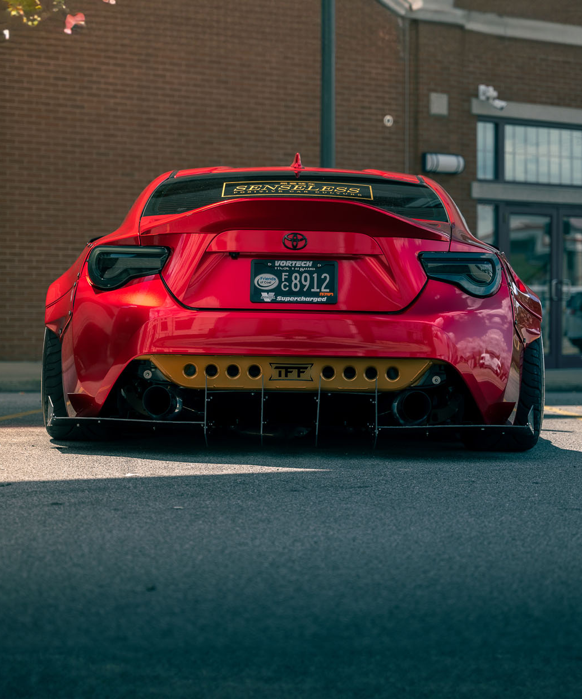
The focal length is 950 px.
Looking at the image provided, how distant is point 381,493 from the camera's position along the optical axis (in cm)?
372

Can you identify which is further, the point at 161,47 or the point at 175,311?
the point at 161,47

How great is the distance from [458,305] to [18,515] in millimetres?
2145

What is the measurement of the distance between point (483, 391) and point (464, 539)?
4.53 ft

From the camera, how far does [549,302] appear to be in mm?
14719

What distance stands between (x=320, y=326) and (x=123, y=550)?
1.67m

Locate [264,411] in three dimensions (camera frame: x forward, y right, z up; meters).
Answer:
(4.27, -0.12, -0.28)

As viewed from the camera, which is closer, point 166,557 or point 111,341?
point 166,557

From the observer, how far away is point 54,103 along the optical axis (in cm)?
1253

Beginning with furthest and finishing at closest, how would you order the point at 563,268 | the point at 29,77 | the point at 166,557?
the point at 563,268 > the point at 29,77 > the point at 166,557

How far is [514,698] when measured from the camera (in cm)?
188

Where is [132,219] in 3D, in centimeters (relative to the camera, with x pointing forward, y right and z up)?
(466, -78, 64)

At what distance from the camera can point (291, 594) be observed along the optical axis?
8.05 feet

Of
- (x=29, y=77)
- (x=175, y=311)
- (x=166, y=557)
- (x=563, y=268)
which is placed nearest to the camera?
(x=166, y=557)

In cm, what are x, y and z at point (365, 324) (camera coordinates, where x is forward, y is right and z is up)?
(421, 33, 11)

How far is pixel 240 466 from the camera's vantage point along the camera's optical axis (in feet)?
14.0

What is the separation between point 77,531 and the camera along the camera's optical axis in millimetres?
3045

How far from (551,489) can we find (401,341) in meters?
0.90

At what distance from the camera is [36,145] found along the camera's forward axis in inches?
491

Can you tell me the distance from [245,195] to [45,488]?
1.70 metres

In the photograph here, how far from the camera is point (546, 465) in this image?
4.54 meters

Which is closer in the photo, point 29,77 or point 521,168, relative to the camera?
point 29,77

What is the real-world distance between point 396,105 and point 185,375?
1089cm
